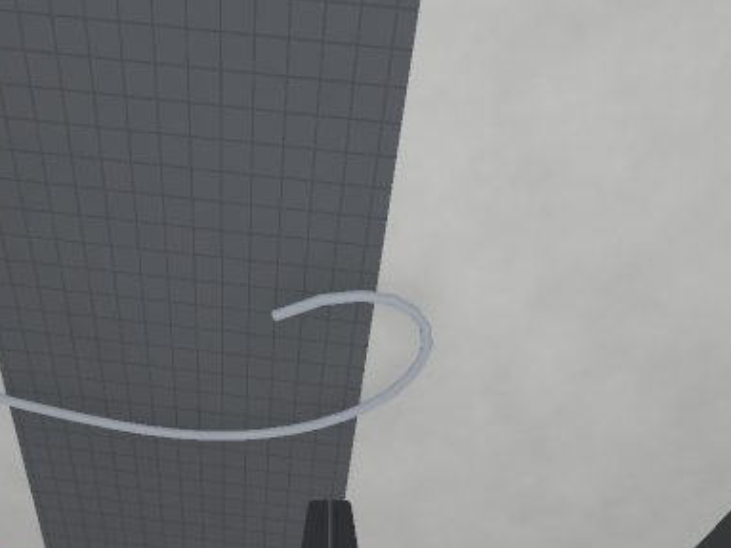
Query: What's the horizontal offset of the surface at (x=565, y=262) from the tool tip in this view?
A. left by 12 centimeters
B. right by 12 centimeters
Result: B.
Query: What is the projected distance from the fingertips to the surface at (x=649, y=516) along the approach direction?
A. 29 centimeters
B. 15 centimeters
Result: B.
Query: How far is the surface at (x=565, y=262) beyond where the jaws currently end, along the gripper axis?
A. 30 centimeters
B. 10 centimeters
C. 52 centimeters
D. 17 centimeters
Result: D.
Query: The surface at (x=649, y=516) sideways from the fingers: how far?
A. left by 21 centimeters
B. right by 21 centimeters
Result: B.
